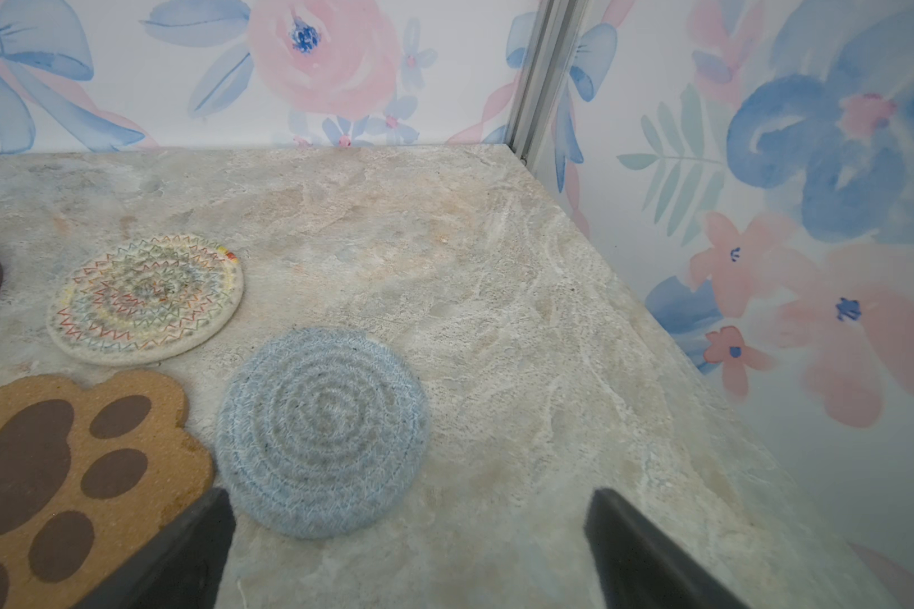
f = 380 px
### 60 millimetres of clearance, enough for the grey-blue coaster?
No

